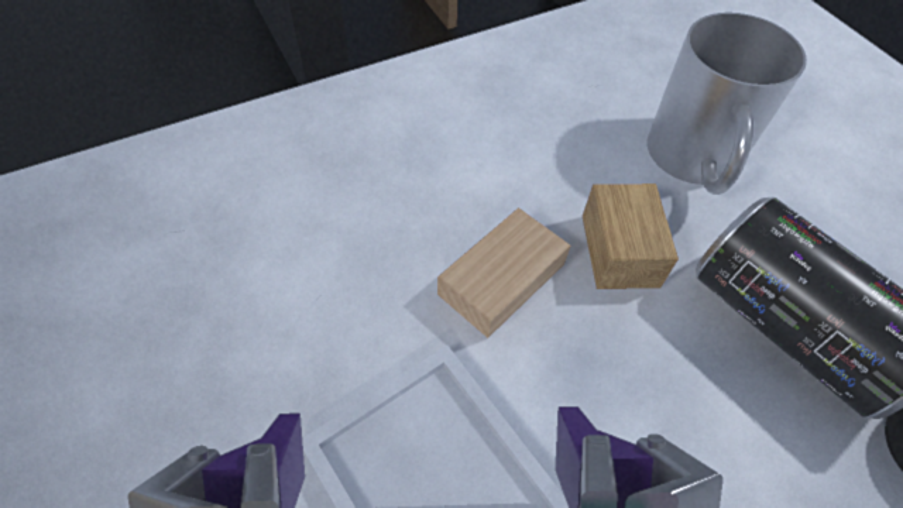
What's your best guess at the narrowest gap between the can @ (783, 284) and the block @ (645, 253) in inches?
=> 0.5 inches
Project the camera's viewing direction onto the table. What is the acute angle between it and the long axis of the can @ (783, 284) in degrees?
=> 41°
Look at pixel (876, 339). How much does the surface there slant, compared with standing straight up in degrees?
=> 53°
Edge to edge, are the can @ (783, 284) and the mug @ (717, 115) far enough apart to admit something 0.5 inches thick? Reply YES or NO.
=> YES
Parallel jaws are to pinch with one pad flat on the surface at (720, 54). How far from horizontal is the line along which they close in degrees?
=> 1°
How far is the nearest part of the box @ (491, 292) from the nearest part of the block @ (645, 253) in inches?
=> 0.7 inches
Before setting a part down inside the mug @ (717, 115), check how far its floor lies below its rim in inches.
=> 3.5 inches
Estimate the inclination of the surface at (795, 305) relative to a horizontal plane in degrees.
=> 58°
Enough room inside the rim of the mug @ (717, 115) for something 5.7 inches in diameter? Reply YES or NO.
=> NO
